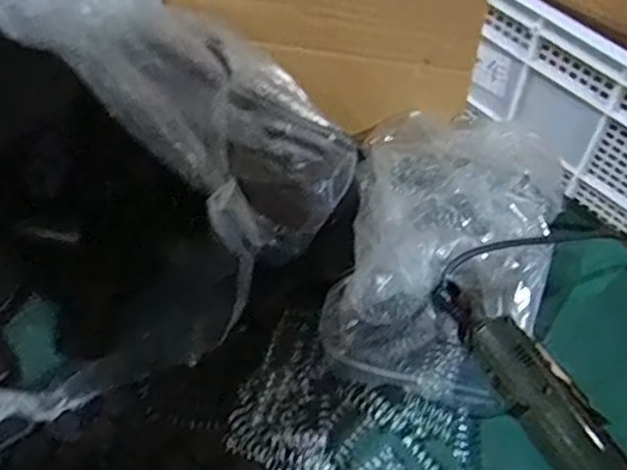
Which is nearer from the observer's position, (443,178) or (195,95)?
(195,95)

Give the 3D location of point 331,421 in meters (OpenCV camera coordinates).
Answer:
(0.013, 0.130, 0.475)

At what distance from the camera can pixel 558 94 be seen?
1005 millimetres

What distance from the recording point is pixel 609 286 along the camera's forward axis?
1.759 feet

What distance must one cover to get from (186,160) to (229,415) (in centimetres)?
18.1

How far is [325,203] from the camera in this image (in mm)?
484

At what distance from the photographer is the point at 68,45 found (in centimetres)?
45.9

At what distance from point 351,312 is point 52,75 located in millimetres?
269

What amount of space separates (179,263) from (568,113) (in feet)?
2.363

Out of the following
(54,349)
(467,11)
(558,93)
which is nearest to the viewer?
(467,11)

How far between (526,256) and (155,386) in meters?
0.290

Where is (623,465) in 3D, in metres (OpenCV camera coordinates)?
(0.206, 0.153, 0.447)

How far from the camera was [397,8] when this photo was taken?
479 mm

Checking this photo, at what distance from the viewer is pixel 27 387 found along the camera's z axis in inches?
19.53

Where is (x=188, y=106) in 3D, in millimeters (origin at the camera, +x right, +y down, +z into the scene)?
(-88, -90, 480)

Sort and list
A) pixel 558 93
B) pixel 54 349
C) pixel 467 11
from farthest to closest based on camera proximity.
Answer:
1. pixel 558 93
2. pixel 54 349
3. pixel 467 11

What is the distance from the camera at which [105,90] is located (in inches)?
18.45

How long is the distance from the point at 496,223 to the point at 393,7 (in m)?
0.177

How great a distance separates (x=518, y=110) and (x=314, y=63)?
64.4 cm

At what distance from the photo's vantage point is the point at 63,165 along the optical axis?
49.8 cm

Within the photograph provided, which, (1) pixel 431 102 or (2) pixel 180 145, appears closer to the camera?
(2) pixel 180 145

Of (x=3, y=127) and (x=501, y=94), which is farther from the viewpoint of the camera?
(x=501, y=94)

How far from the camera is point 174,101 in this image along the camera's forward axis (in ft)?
1.568
